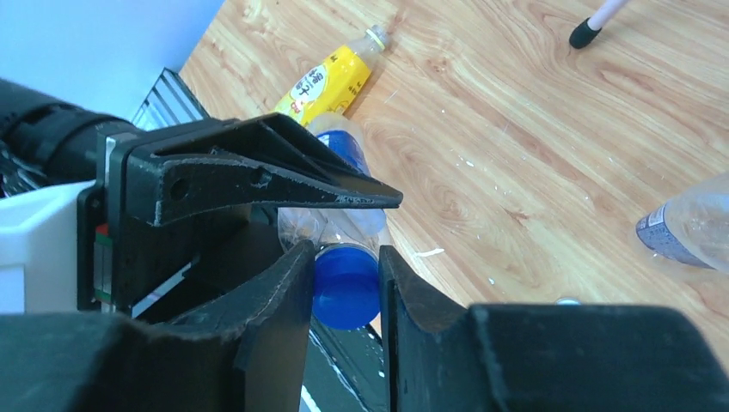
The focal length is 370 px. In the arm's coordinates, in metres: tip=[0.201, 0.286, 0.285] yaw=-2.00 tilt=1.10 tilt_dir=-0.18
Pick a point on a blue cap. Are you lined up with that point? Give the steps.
Blue cap: at (345, 266)
Spot straight below the gripper: (346, 248)
Error right in the image ≈ 0.007 m
Error up in the image ≈ -0.008 m
Image right, in the arm's axes = (cos(yaw), sin(yaw)) = (cos(-2.00), sin(-2.00)) = (-0.416, -0.909)
Image up, in the arm's axes = (-sin(yaw), cos(yaw)) = (0.909, -0.416)
Move = error right × image right + error up × image up = 0.007 × (-0.416, -0.909) + (-0.008) × (0.909, -0.416) = (-0.010, -0.003) m
Goal = tip + move = (0.201, 0.286) + (-0.010, -0.003) = (0.191, 0.283) m
Length of the move = √((-0.010)² + (-0.003)²) = 0.010 m
Lined up (within 0.02 m)? 0.010 < 0.02, so yes
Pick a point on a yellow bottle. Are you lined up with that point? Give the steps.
Yellow bottle: at (325, 92)
Spot straight below the gripper: (346, 248)
Error right in the image ≈ -0.152 m
Error up in the image ≈ 0.198 m
Image right, in the arm's axes = (cos(yaw), sin(yaw)) = (cos(-2.00), sin(-2.00)) = (-0.416, -0.909)
Image up, in the arm's axes = (-sin(yaw), cos(yaw)) = (0.909, -0.416)
Move = error right × image right + error up × image up = -0.152 × (-0.416, -0.909) + 0.198 × (0.909, -0.416) = (0.243, 0.056) m
Goal = tip + move = (0.201, 0.286) + (0.243, 0.056) = (0.444, 0.342) m
Length of the move = √(0.243² + 0.056²) = 0.249 m
Lined up (within 0.02 m)? 0.249 ≥ 0.02, so no
